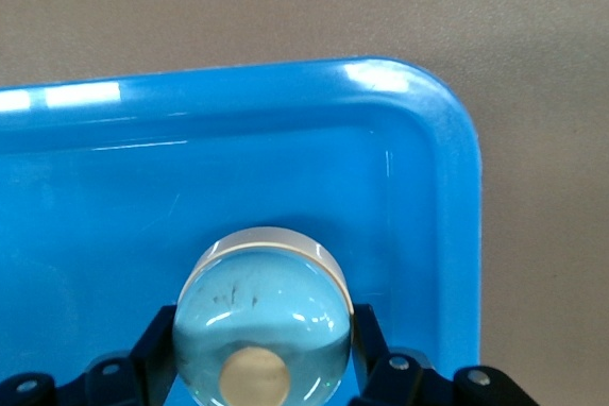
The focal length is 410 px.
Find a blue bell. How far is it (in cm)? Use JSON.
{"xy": [265, 335], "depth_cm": 11.7}
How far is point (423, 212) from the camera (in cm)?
14.5
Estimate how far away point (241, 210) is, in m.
0.17
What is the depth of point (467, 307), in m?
0.14
